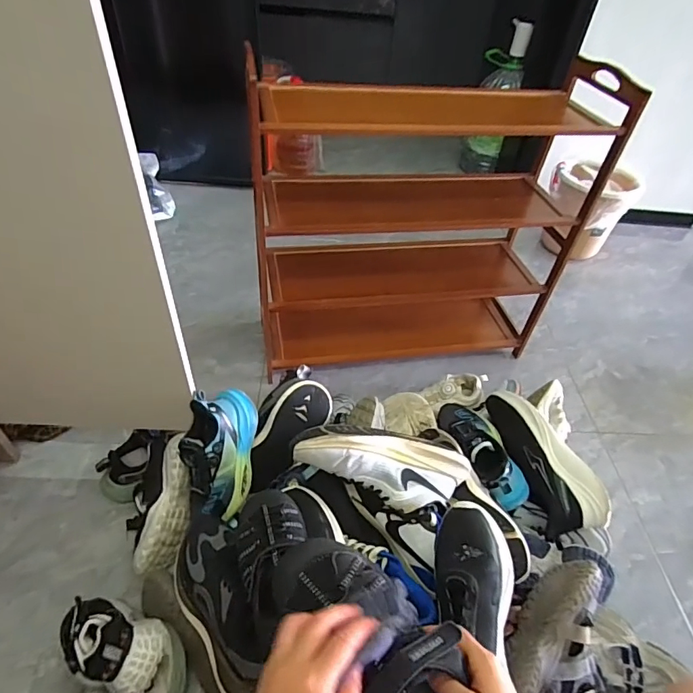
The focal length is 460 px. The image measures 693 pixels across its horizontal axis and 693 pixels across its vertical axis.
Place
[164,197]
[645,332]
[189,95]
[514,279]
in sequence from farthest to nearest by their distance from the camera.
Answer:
[189,95] → [164,197] → [645,332] → [514,279]

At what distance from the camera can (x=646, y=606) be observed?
2.634 ft

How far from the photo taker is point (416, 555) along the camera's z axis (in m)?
0.701

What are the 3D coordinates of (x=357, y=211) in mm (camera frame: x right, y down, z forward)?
(25, -303, 1035)

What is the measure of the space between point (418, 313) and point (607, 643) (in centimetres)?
75.8

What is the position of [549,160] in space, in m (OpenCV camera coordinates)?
(0.674, -0.615, 1.528)

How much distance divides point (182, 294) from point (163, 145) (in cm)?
76.4

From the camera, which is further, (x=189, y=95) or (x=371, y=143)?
(x=189, y=95)

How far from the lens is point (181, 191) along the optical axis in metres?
1.631

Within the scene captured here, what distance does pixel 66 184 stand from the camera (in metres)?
0.777

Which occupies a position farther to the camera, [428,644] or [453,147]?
[453,147]

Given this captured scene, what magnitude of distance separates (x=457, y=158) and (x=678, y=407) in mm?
1347

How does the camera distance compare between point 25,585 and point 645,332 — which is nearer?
point 25,585

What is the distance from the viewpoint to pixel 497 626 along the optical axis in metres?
0.595

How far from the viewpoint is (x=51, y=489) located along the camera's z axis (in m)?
0.850

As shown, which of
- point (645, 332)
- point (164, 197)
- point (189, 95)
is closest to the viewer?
point (645, 332)

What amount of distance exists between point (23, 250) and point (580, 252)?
59.85 inches

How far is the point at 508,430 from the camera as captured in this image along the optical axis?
2.857 ft

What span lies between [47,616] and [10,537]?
6.34 inches

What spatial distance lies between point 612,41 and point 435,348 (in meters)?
1.469

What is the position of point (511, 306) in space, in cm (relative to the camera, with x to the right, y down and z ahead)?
(52.1, -12.5, 145.8)

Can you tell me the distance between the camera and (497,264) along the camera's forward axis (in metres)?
1.153

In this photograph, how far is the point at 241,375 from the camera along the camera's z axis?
1115mm
